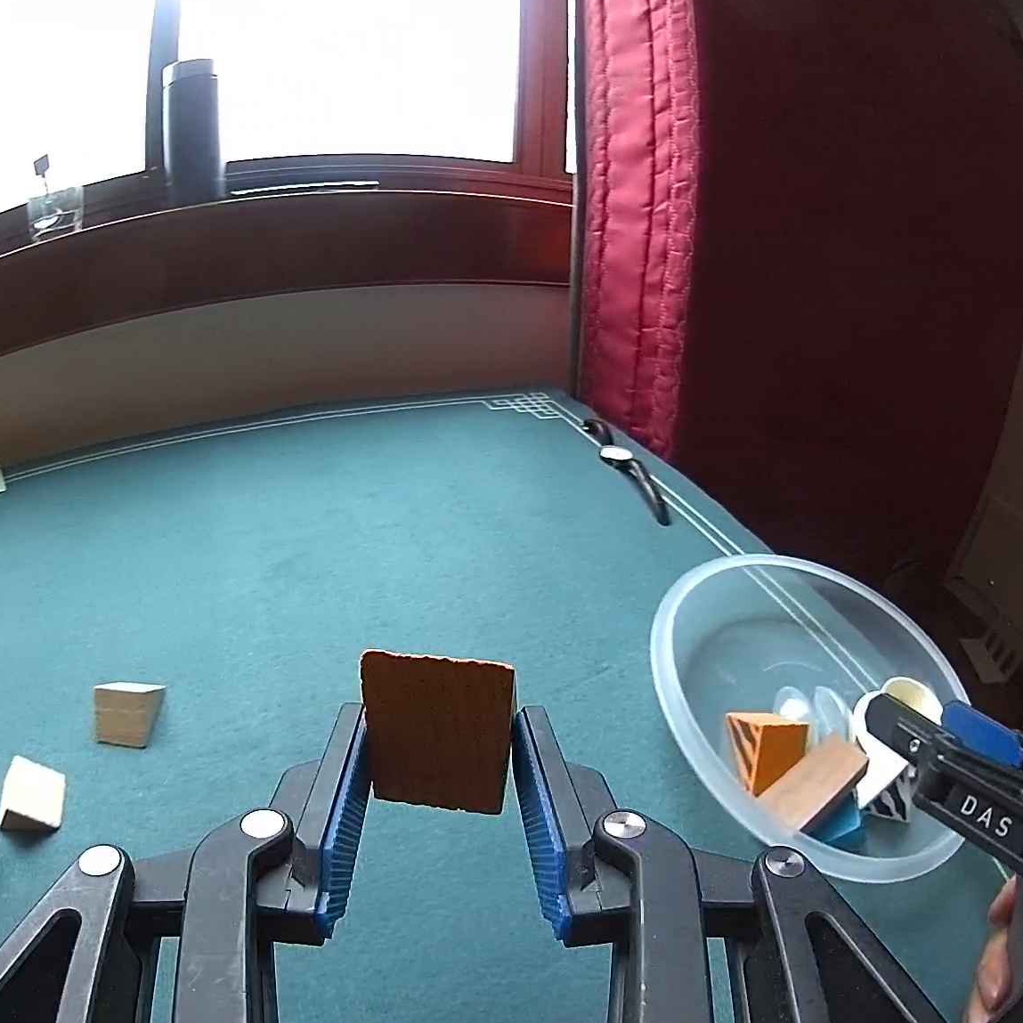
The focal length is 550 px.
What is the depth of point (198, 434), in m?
0.499
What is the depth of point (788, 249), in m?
0.380
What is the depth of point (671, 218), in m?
0.381
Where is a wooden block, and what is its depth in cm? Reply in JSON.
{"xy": [440, 718], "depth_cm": 10.3}
